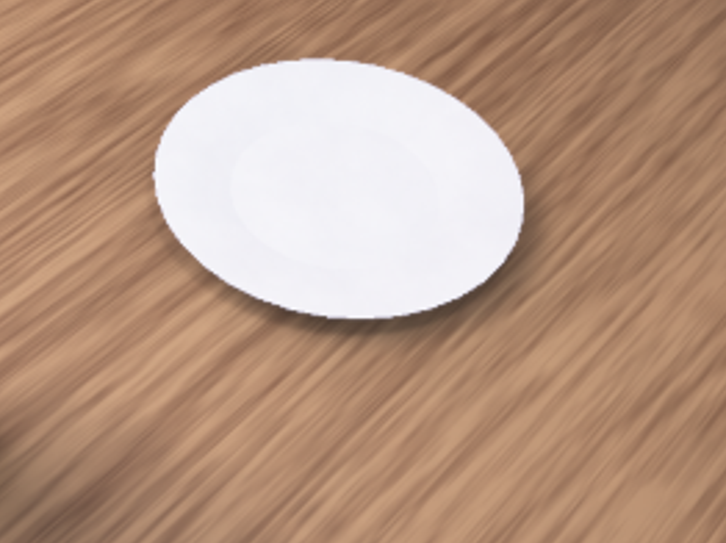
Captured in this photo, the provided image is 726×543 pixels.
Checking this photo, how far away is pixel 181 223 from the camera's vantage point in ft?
2.331

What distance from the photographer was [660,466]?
0.664 metres

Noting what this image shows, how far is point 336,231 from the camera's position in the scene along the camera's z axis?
747 millimetres

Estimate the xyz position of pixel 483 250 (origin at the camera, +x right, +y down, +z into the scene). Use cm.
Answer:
(7.9, -1.3, 74.0)

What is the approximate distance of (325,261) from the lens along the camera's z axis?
0.726 m

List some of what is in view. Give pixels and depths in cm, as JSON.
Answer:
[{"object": "plate", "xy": [339, 189], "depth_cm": 77.5}]

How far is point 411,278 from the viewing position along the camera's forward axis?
71.9cm

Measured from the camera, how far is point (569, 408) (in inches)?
26.83

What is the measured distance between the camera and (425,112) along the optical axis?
832mm

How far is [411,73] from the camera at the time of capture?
2.899 feet
